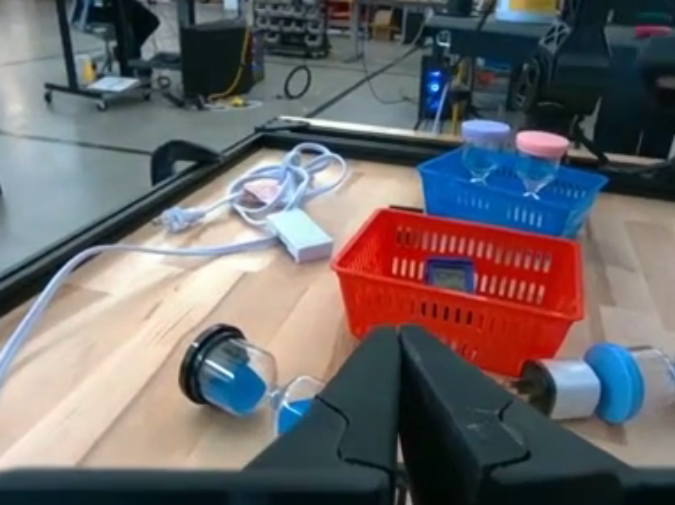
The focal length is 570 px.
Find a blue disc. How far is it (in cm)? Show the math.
Position in the image: (612, 362)
Edge pixels: (607, 343), (625, 421)
Apparent size = sqrt((625 - 607)^2 + (421 - 343)^2) = 80 px
Actual size: about 4.2 cm
Depth = focal length * actual size / apparent size = 570 * 4.2 / 80 = 29.9 cm
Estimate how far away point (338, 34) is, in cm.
572.4
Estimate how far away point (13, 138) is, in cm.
356.5
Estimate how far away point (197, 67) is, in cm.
428.4
